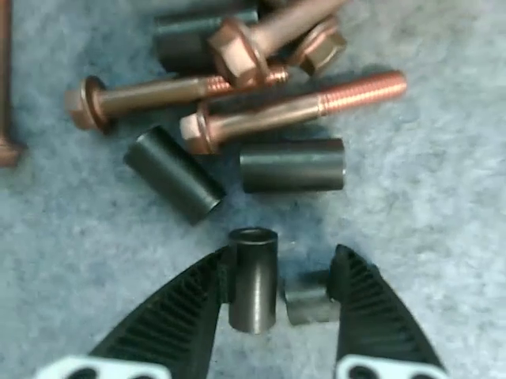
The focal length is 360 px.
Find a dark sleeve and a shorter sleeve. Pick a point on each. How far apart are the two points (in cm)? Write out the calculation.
Dark sleeve: pixel (253, 278), depth ≈ 11.4 cm
Shorter sleeve: pixel (308, 303), depth ≈ 12.9 cm
Difference in the image plane ≈ 2.4 cm
Depth difference = 12.9 - 11.4 = 1.5 cm
Distance = sqrt(difference in the image plane^2 + depth difference^2) = sqrt(2.4^2 + 1.5^2) = 2.8 cm
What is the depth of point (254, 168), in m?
0.11
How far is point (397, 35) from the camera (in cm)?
11.6
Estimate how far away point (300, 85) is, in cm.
12.2
